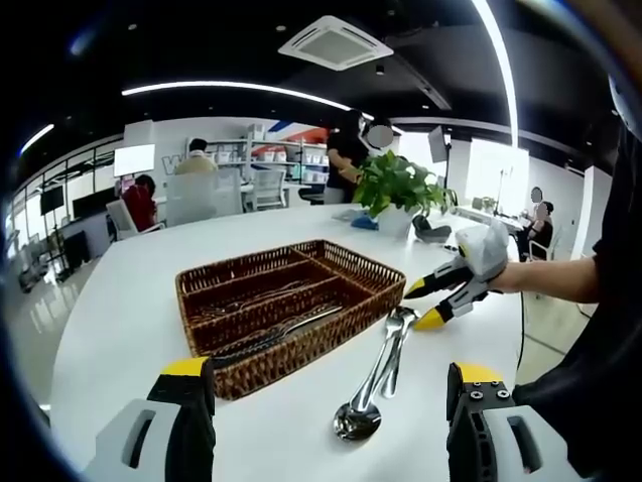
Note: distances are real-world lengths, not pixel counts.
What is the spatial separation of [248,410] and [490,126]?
543.6cm

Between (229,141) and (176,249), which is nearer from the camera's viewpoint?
(176,249)

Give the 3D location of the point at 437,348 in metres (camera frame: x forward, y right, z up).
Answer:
(0.247, 0.170, -0.154)

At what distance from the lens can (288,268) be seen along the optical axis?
15.51 inches

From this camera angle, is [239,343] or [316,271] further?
[316,271]

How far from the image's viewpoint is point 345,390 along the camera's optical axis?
19.1 cm

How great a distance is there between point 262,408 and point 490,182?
5.348 meters

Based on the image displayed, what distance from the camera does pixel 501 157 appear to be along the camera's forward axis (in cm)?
321.4

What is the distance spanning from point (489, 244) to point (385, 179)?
1.793 feet

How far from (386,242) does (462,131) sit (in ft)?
16.553

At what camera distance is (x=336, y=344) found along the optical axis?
25.5 cm

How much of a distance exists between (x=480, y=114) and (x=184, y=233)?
5234mm

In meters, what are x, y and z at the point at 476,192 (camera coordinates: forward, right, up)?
(3.816, 3.492, 1.199)

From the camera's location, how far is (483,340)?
0.816ft

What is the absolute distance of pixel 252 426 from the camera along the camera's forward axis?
0.138 metres

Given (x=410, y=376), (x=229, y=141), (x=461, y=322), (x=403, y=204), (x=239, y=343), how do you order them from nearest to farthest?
1. (x=410, y=376)
2. (x=239, y=343)
3. (x=461, y=322)
4. (x=403, y=204)
5. (x=229, y=141)

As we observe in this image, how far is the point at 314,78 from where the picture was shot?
117.29 inches

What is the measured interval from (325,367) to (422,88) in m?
4.335

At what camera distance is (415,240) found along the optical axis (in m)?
0.771

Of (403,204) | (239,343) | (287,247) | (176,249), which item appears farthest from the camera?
(403,204)

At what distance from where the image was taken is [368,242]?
710 millimetres

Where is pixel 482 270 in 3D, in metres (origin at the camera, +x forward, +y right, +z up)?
(0.232, 0.224, -0.037)

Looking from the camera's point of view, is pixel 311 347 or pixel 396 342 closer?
pixel 311 347
